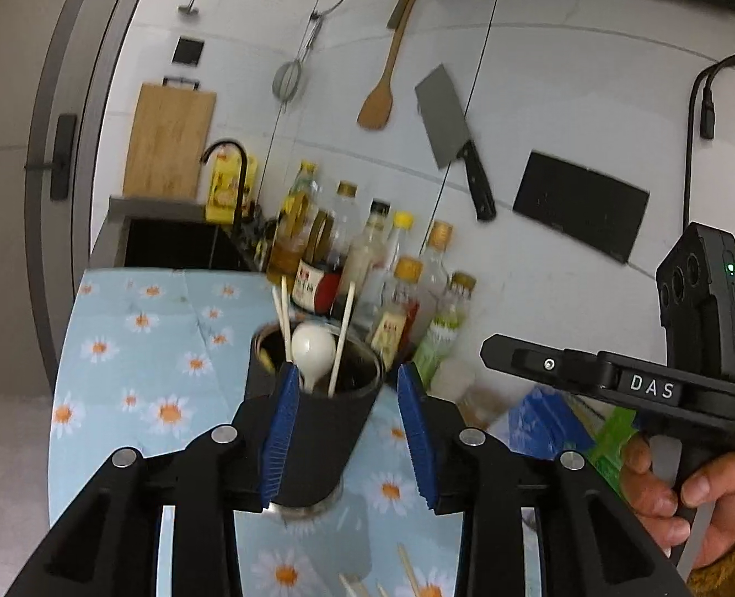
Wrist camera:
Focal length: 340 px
<question>Q: distance between the point at <232, 318> and the cleaver seen at <450, 134>?</question>
<answer>0.470 m.</answer>
<question>Measure the black utensil cup seen at <318, 432> to the white spoon seen at <313, 355>, straight line.</question>
<answer>0.076 m.</answer>
<question>Can you tell how far the black tap seen at <242, 179> is from the camera?</question>
<answer>0.928 m.</answer>
<question>I want to know how far the black utensil cup seen at <318, 432> is from the camera.</question>
<answer>0.226 m.</answer>
<question>How much distance separates the camera from the daisy tablecloth seen at <128, 360>?</question>
<answer>0.367 m.</answer>
<question>Now determine: the cleaver seen at <450, 134> or the white spoon seen at <313, 355>, which is farther from the camera?</question>
<answer>The cleaver.</answer>
<question>Please compute the straight-line distance between the black tap seen at <242, 179> and the daisy tablecloth seen at <128, 360>.</question>
<answer>0.716 m.</answer>
<question>How far from the camera would you say the point at <338, 240> is?</question>
<answer>0.614 m.</answer>
